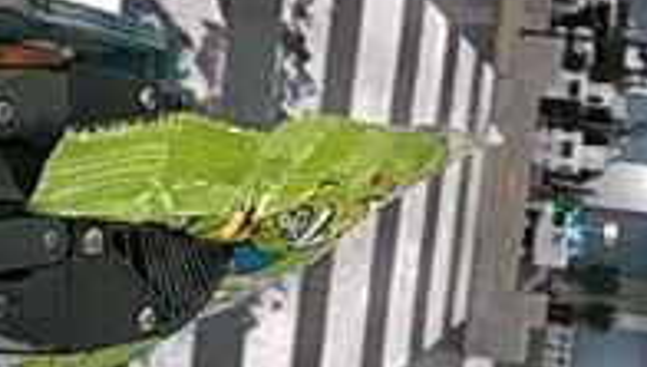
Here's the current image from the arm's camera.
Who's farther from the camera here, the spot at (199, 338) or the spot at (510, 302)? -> spot at (510, 302)
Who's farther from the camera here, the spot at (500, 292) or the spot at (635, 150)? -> spot at (635, 150)
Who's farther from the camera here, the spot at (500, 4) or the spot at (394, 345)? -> spot at (500, 4)
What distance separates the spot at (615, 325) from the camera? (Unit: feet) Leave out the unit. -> 44.4
